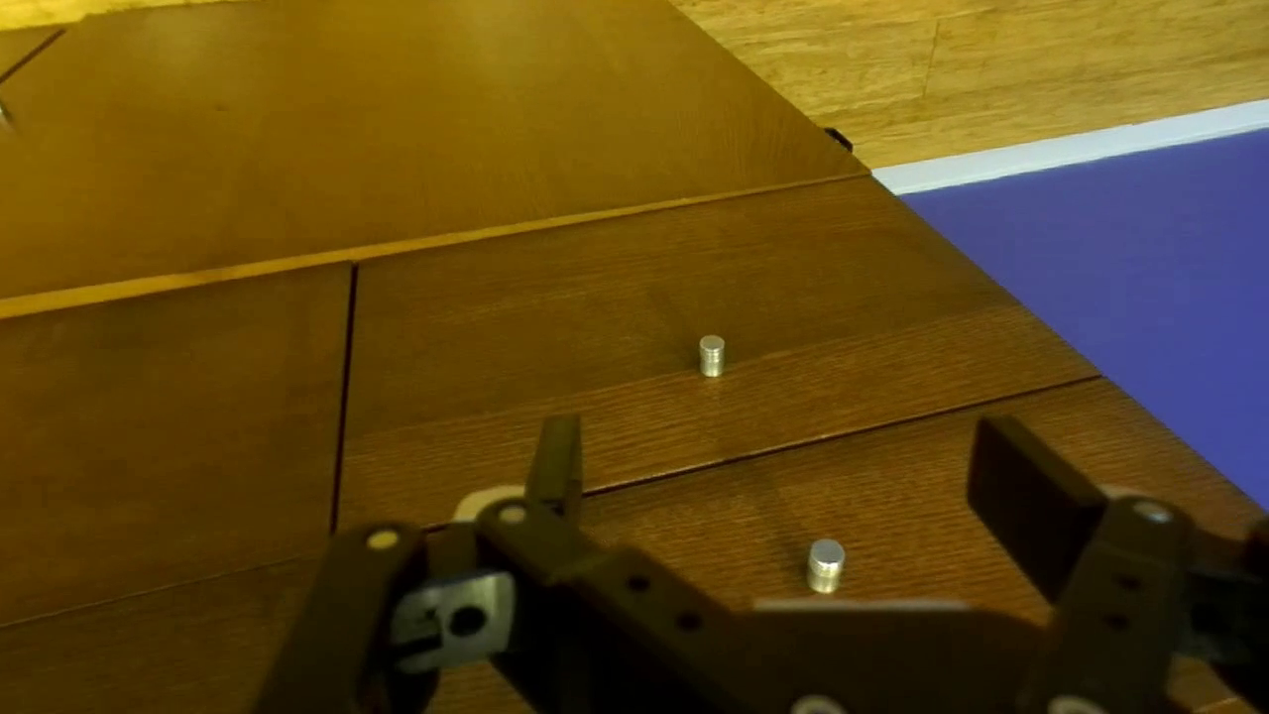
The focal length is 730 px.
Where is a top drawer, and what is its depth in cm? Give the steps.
Pixel: (518, 328)
Edges: (348, 402), (979, 270)
Span in the image = √((979 − 348)² + (402 − 270)²) = 645 px
Physical span ≈ 34.5 cm
Distance from the camera = focal length × physical span / span in the image = 730 × 34.5 / 645 = 39.0 cm
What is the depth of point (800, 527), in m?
0.281
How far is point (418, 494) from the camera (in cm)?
30.1
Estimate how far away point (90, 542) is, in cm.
28.7
